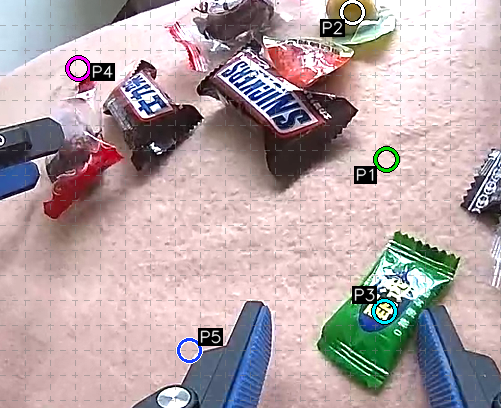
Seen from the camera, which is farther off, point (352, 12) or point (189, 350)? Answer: point (352, 12)
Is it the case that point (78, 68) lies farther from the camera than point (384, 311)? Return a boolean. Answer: true
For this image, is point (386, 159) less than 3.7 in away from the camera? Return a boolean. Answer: false
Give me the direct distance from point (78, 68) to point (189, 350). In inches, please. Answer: about 11.0 in
